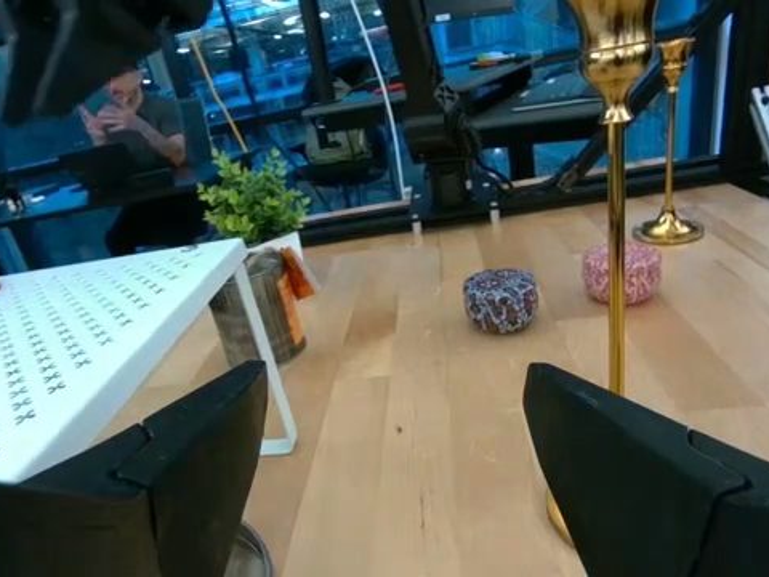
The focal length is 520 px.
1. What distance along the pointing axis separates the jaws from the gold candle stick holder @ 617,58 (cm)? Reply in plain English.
Around 11.2 cm forward.
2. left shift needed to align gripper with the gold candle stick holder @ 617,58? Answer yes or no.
No.
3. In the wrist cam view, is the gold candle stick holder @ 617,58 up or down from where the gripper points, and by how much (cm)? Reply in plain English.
Just 7.2 cm up.
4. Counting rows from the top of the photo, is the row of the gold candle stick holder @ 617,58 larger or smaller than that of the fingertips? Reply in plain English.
The row number is smaller for the gold candle stick holder @ 617,58.
